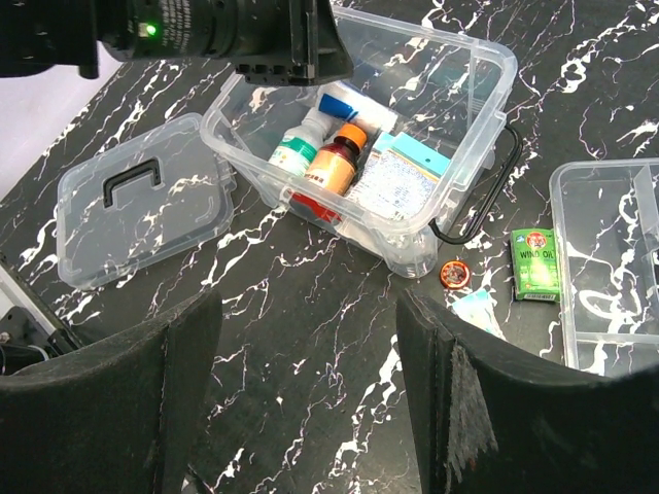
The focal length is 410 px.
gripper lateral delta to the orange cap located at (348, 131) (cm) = right: 3.1
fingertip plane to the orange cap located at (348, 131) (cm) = 26.6
